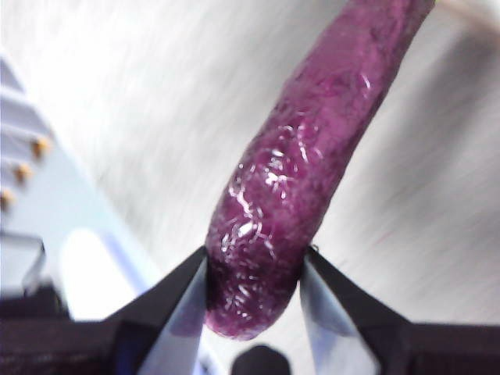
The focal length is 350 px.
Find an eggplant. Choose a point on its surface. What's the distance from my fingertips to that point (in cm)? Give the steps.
Where the fingertips would meet: at (255, 254), depth ≈ 13.4 cm
Eggplant: at (312, 164), depth ≈ 10.7 cm
Ahead = object depth - fingertip depth = 10.7 - 13.4 = -2.7 cm
Right of the fingertips ≈ 1.7 cm
Down from the fingertips ≈ -3.3 cm
Total distance = √(ahead² + right² + down²) = √((-2.7)² + 1.7² + (-3.3)²) = 4.6 cm
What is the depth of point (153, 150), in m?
0.30
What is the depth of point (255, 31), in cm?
26.9
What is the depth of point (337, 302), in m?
0.09
